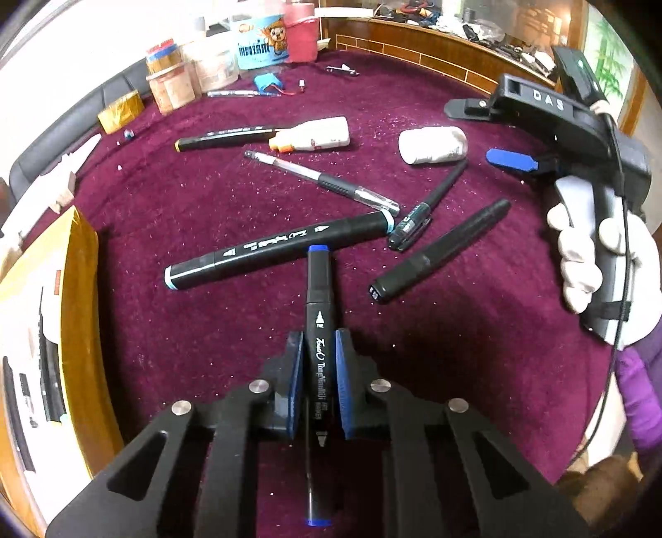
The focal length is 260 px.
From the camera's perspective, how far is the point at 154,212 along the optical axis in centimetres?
19.1

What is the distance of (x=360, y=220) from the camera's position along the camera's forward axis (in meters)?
0.156

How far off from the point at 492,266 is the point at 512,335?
50 mm

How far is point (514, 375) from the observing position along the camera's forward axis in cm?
11.1

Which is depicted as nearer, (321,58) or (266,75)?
(266,75)

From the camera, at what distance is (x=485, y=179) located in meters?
0.197

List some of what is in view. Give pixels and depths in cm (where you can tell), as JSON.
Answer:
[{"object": "white bottle", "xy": [432, 145], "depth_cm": 18.1}, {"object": "orange cap", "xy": [282, 142], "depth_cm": 20.6}, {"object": "gel pen", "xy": [322, 180], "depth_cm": 18.6}, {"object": "black pen", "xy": [438, 252], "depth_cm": 14.5}, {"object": "yellow-edged tray", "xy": [82, 289]}]

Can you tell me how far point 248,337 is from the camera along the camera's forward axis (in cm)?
13.3

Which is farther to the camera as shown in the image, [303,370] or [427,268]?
[427,268]

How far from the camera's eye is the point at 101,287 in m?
0.153

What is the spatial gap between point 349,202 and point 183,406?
0.536 feet

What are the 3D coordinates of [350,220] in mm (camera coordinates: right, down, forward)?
(20, -32, 156)

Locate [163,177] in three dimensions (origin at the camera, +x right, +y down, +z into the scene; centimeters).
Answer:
(-16.1, -9.8, 21.8)

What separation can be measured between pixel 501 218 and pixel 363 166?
128 mm

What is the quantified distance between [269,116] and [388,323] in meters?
0.270

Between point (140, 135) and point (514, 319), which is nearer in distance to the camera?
point (514, 319)

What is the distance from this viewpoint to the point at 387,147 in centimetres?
22.0

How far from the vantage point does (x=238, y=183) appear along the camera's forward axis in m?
0.200
